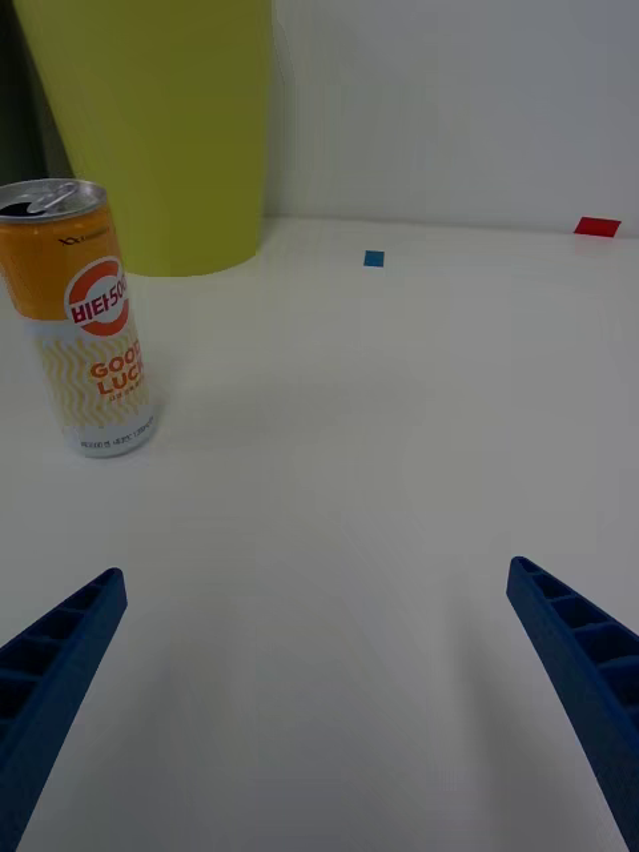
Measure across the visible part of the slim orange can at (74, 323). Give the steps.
Actual size ≈ 13.7 cm
Endpoints: (41, 180), (105, 457)
Size in the image = √((105 − 41)² + (457 − 180)²) = 284 px
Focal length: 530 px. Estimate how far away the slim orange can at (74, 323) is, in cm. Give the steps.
Depth = focal length × actual size ÷ size in the image = 530 × 13.7 ÷ 284 = 25.6 cm
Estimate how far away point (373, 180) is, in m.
0.561
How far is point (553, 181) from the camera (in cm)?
55.0
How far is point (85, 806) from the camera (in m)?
0.165
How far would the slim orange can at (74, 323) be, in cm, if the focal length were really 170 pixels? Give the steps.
Depth = focal length × actual size ÷ size in the image = 170 × 13.7 ÷ 284 = 8.2 cm
